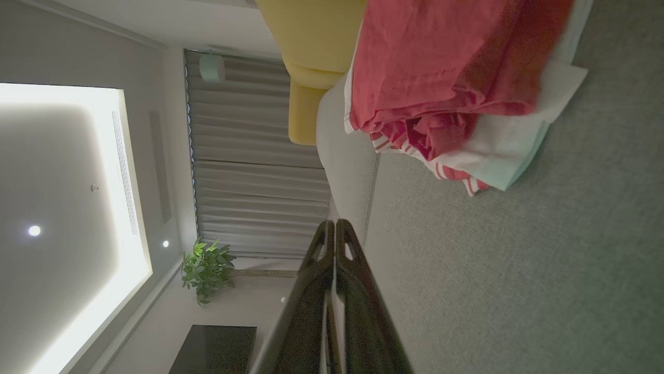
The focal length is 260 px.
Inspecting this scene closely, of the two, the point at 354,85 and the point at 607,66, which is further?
the point at 354,85

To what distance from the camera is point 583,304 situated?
0.104 metres

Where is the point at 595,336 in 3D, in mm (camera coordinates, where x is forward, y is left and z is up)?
(99, -108, -53)

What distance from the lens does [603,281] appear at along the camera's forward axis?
0.098m

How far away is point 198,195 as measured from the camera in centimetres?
377.1

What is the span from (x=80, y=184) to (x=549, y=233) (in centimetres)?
317.8

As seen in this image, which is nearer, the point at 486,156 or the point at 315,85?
the point at 486,156

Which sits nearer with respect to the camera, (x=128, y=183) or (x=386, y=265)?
(x=386, y=265)

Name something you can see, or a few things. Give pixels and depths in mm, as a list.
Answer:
- garment [446, 88]: 132 mm

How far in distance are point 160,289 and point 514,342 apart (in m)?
4.091

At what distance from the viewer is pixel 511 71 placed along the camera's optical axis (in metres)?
0.118

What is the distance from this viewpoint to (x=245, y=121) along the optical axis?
3.458 meters

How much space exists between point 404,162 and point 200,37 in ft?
9.823

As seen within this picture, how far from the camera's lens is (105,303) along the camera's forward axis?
8.276 feet

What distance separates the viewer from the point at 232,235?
404.7cm

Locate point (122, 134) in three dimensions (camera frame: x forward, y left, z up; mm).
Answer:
(2543, 2145, 750)

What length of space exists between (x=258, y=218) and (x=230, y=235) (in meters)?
0.543

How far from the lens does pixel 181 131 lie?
133.68 inches
